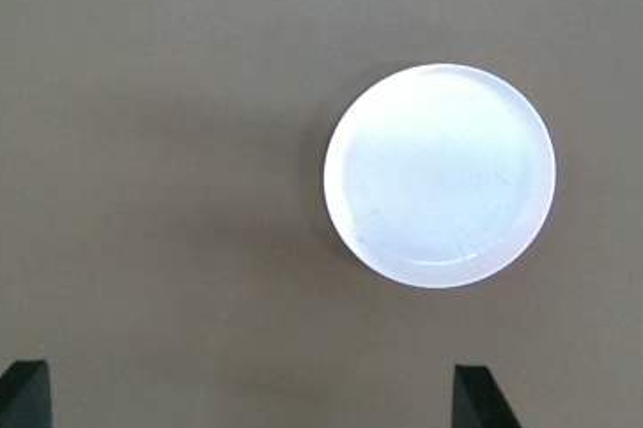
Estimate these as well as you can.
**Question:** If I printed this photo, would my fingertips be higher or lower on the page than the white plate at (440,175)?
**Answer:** lower

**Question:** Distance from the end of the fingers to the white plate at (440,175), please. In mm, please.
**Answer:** 420 millimetres

